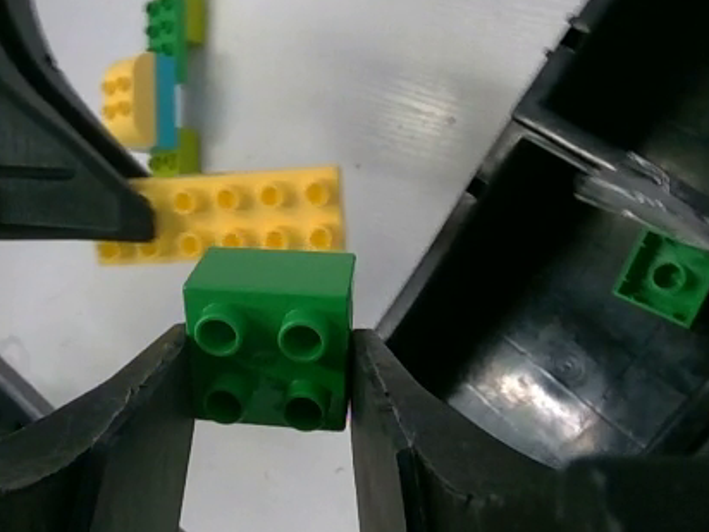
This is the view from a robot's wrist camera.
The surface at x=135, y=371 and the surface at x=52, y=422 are 2.2 centimetres apart.
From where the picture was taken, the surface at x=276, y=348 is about 13.1 centimetres away.
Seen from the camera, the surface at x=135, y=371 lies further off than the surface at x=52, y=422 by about 2.1 centimetres.
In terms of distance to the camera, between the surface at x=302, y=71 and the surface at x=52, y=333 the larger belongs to the surface at x=52, y=333.
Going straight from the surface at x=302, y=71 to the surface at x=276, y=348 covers 33.3 centimetres.
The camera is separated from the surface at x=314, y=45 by 42.8 centimetres.
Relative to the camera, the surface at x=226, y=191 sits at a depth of 23.6 centimetres.
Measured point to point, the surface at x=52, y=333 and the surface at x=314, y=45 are 34.8 centimetres apart.
